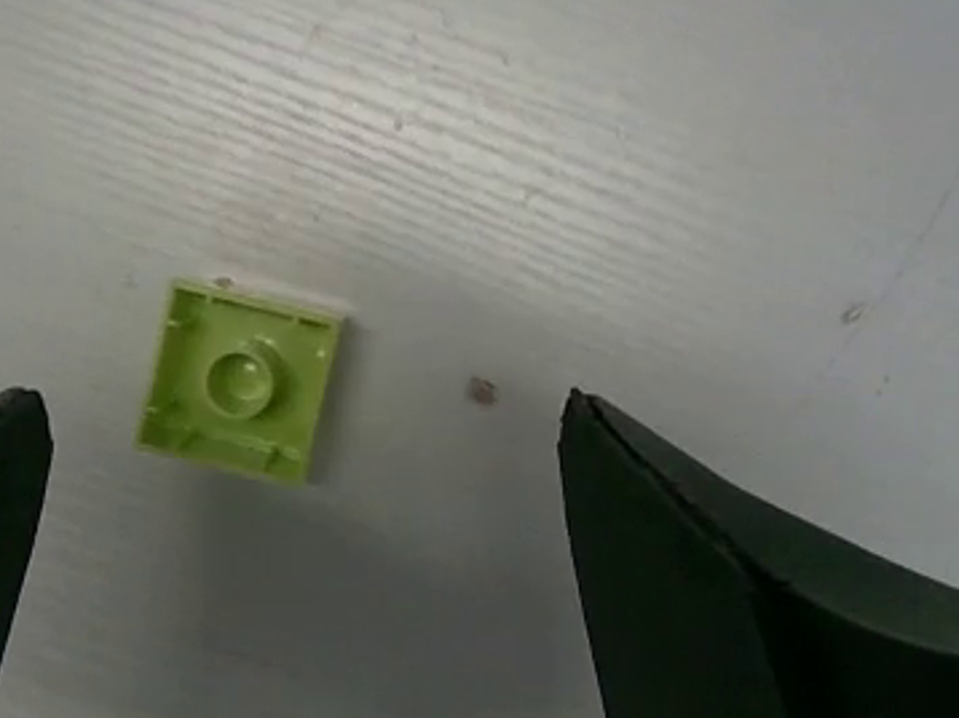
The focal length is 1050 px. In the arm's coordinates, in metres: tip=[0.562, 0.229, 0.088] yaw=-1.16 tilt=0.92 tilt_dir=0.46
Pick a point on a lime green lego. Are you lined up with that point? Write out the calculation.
Lime green lego: at (247, 360)
Where the gripper would land if lowered vertically: (328, 399)
Error right in the image ≈ -0.016 m
Error up in the image ≈ 0.007 m
Image right, in the arm's axes = (cos(yaw), sin(yaw)) = (cos(-1.16), sin(-1.16)) = (0.399, -0.917)
Image up, in the arm's axes = (-sin(yaw), cos(yaw)) = (0.917, 0.399)
Move = error right × image right + error up × image up = -0.016 × (0.399, -0.917) + 0.007 × (0.917, 0.399) = (0.000, 0.017) m
Goal = tip + move = (0.562, 0.229) + (0.000, 0.017) = (0.562, 0.246) m
Distance to move = √(0.000² + 0.017²) = 0.017 m
Lined up (within 0.02 m)? 0.017 < 0.02, so yes
